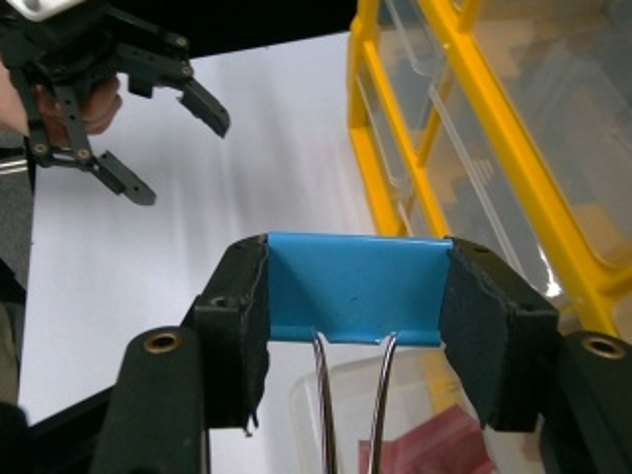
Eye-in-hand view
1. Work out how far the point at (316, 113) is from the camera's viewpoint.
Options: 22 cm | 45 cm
45 cm
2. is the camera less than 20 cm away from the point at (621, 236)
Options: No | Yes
Yes
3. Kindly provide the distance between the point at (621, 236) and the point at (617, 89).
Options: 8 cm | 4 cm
4 cm
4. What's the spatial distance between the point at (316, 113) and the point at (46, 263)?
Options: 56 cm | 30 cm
30 cm
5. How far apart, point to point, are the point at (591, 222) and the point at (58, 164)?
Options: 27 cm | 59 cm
27 cm
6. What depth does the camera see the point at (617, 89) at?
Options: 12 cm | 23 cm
12 cm
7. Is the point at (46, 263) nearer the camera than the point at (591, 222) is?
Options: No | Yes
No
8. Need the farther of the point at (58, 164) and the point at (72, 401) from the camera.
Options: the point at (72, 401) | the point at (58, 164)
the point at (72, 401)
